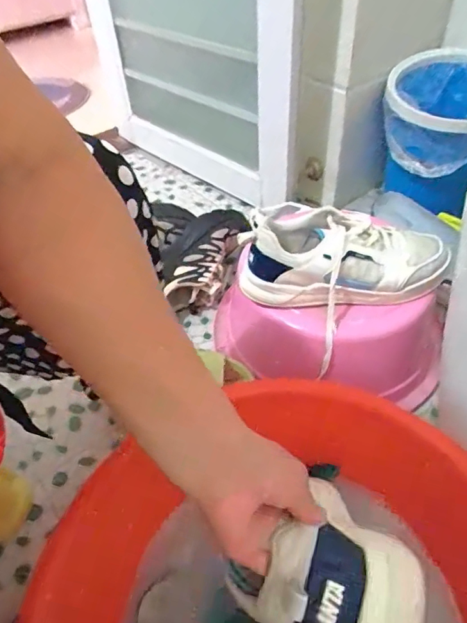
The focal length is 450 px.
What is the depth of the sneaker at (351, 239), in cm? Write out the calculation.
Opposite edges: (238, 264), (448, 264)
Actual span across the line of sight ~ 28.8 cm
Span in pixels = 448 - 238 = 210 px
Depth = focal length * actual span / span in pixels = 450 * 28.8 / 210 = 61.7 cm
